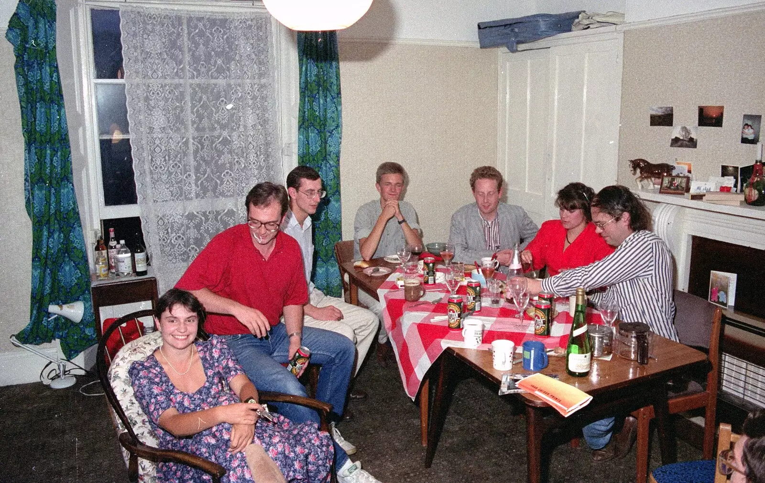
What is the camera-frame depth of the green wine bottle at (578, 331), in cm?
220.9
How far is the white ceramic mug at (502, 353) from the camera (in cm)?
223.0
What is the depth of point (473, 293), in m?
2.83
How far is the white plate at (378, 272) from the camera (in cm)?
358.6
